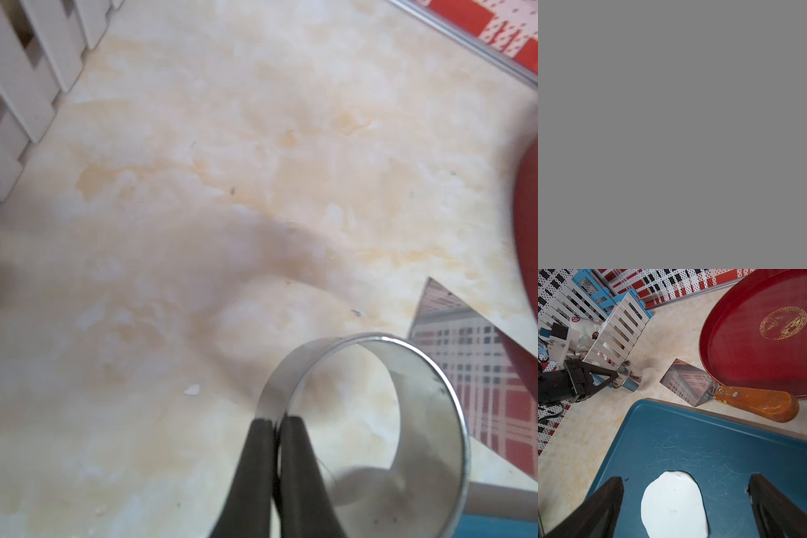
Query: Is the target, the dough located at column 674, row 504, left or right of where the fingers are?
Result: left
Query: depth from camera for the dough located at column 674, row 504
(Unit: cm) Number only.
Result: 22.3
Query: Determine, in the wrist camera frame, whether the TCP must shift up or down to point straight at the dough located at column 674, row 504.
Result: down
